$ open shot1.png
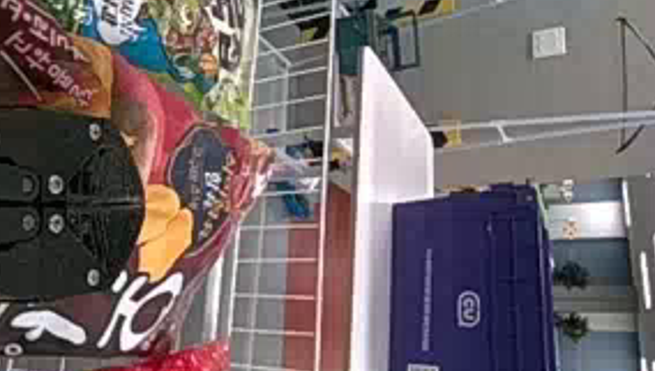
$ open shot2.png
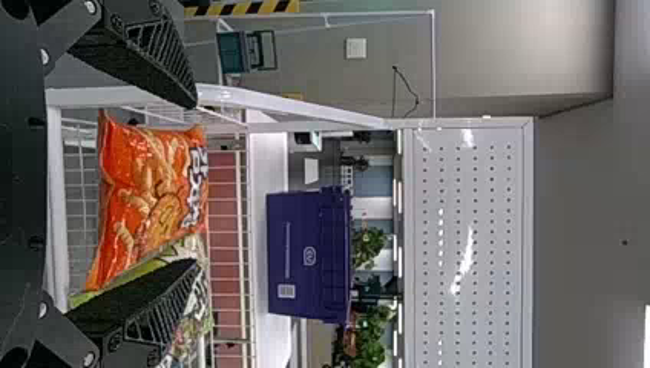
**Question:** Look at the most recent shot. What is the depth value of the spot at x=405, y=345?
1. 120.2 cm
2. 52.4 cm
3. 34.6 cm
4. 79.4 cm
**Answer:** 2

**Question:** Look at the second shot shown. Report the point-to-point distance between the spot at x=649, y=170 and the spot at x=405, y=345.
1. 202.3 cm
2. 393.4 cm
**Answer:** 1

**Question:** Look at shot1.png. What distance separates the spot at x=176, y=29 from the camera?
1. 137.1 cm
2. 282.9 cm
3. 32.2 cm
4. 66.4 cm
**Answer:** 3

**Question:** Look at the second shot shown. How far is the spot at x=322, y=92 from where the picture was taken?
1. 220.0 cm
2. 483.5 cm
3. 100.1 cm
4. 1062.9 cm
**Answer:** 1

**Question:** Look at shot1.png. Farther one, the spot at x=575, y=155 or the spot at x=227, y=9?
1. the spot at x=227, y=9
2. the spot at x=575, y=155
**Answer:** 2

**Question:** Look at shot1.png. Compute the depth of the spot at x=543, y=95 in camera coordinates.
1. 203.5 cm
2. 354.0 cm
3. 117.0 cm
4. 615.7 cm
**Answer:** 1

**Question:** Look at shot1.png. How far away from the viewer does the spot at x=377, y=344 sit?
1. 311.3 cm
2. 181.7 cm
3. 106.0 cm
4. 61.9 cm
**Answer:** 3

